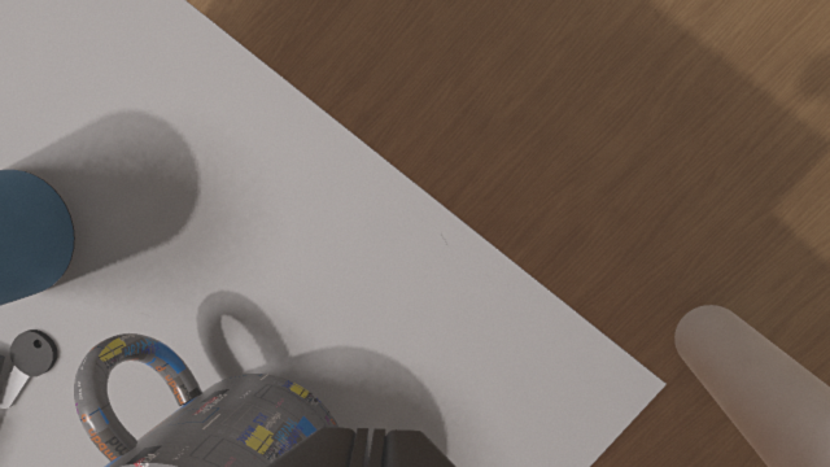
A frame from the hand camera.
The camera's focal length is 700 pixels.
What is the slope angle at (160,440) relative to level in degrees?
90
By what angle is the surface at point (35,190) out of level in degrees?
90
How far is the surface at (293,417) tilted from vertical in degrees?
2
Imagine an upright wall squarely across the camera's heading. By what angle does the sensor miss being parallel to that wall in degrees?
79
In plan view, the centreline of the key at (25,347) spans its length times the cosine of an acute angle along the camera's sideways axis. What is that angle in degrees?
54
